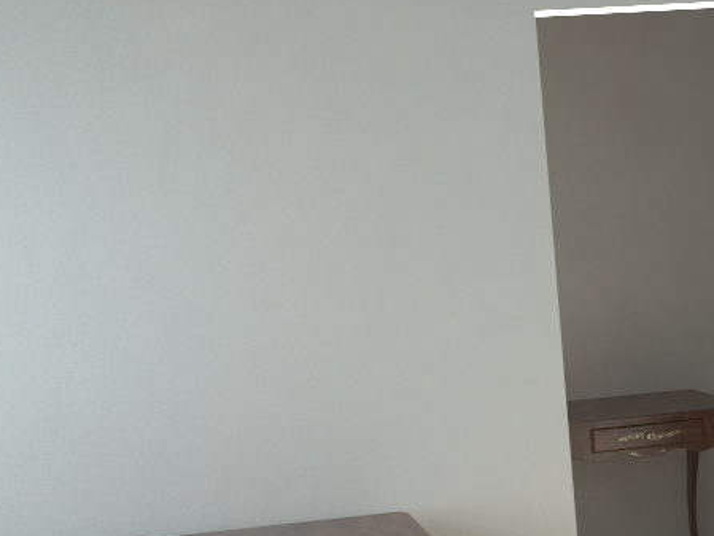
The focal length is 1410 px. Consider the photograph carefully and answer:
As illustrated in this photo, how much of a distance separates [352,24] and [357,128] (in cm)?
29

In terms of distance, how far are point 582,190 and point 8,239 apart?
2672mm

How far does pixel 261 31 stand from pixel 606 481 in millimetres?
2716

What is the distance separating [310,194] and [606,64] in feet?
7.30

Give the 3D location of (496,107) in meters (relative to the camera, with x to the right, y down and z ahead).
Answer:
(0.39, -0.45, 3.95)

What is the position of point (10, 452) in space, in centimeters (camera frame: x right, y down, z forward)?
(-91, 48, 377)

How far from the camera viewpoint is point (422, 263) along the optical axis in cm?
393

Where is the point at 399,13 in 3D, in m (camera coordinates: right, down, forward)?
(0.12, -0.71, 3.90)

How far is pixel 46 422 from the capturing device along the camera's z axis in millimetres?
3784

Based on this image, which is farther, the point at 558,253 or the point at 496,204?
the point at 558,253

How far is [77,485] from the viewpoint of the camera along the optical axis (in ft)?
12.5

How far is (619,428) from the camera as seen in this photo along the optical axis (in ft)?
16.9

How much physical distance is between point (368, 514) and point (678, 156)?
8.17 feet

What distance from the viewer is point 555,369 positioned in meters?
4.00

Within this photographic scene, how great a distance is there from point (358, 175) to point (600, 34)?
2.15m

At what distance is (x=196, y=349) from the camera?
3.84 m

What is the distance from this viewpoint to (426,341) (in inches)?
155

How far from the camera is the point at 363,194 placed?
390 centimetres

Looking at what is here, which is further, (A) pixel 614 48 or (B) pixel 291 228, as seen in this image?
(A) pixel 614 48

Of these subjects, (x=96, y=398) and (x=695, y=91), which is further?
(x=695, y=91)

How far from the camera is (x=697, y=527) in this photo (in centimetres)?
579
